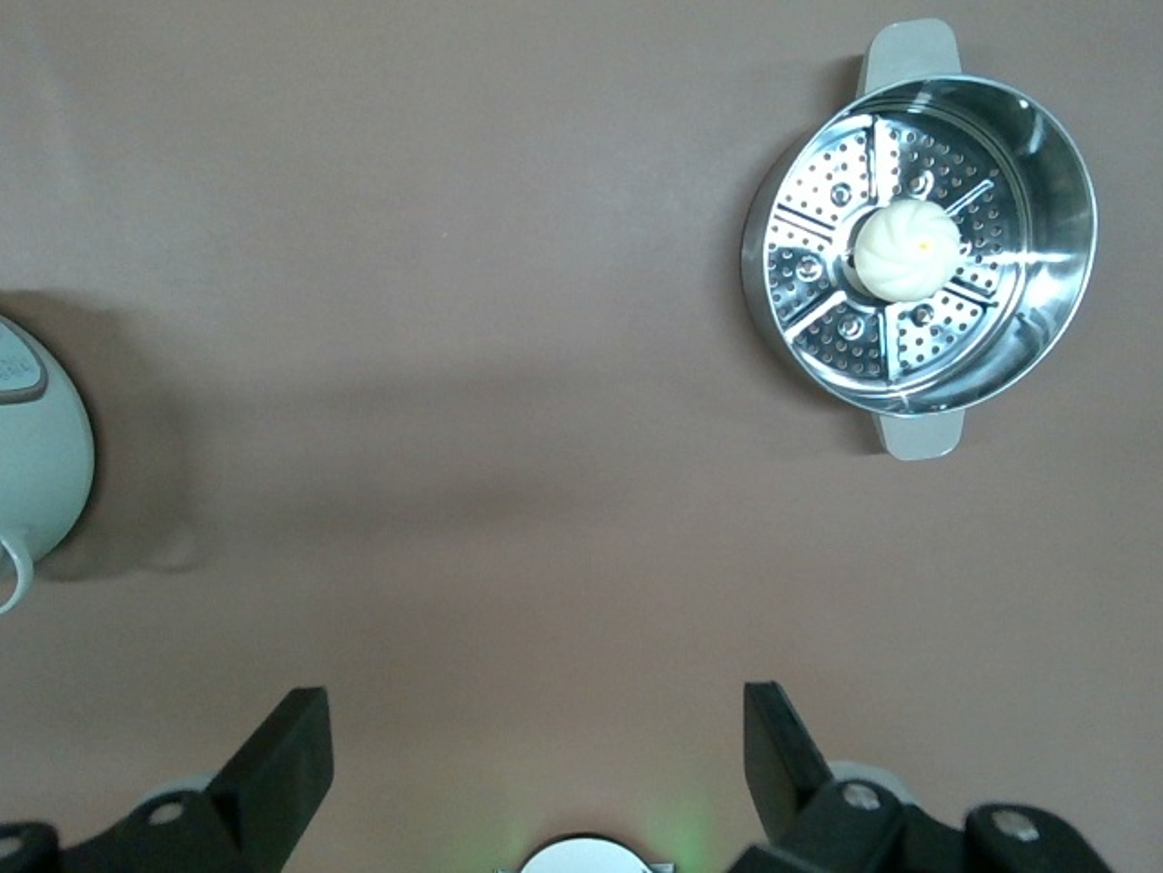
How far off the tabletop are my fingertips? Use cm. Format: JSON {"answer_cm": 45}
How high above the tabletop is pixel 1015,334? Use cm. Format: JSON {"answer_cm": 3}
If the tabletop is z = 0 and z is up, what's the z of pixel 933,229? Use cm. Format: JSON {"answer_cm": 5}
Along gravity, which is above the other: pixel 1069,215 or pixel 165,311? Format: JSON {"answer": "pixel 1069,215"}
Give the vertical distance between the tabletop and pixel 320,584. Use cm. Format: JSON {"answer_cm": 0}
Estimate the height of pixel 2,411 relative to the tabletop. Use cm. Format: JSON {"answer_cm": 11}
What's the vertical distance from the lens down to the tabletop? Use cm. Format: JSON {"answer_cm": 60}
